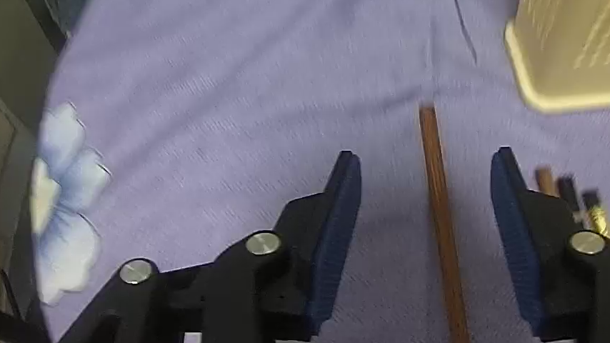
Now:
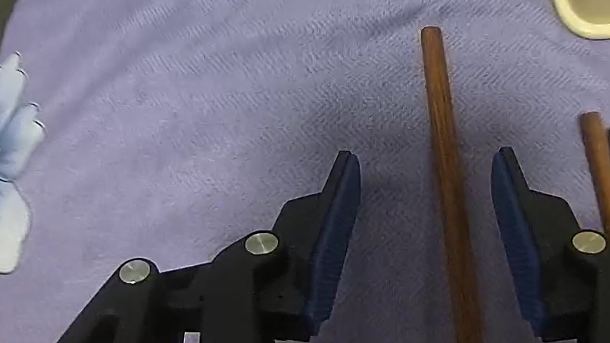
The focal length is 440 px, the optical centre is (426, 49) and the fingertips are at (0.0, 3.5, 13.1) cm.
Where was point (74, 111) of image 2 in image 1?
[139, 159]
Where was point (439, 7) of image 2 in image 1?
[433, 90]
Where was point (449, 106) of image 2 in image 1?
[441, 163]
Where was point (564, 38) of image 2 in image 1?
[526, 113]
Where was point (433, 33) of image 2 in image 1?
[429, 111]
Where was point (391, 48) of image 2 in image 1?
[398, 120]
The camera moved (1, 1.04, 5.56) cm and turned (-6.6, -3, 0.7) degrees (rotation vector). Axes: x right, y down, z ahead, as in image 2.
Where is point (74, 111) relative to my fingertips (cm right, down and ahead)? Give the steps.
Match in image 1: (139, 159)
Lens distortion: too large to triangulate
Depth by eye ~ 13.6 cm
Right of the camera ~ -14.4 cm
Down from the camera ~ 2.5 cm
Offset = (right, down, depth) - fingertips = (-14.4, 2.5, 13.6) - (0.0, 3.5, 13.1) = (-14.4, -1.0, 0.5) cm
Is that point where the fingertips would close? no
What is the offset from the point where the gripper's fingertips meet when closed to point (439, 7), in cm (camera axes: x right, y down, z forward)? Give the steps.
Match in image 1: (433, 90)
Lens distortion: small
With the camera's turn undone = (433, 90) rotated by (6.6, 3, -0.7) degrees = (456, 39)
Shift in y = 39 - 7 = 32 px
Pixels from centre = 39 - 49 = -10 px
Depth = (focal length * move down - pixels from centre * move ahead) / shift = (440 * 1.04 - (-10) * 5.56) / 32 = (457.6 - (-55.6)) / 32 = 513.2 / 32 = 16.0 cm
Right of the camera = (x - centre x) * depth / focal length = (439 - 426) * 16.0 / 440 = 0.5 cm
Down from the camera = (y - centre y) * depth / focal length = (7 - 49) * 16.0 / 440 = -1.5 cm
Offset = (right, down, depth) - fingertips = (0.5, -1.5, 16.0) - (0.0, 3.5, 13.1) = (0.5, -5.0, 2.9) cm
Is that point where the fingertips would close? no
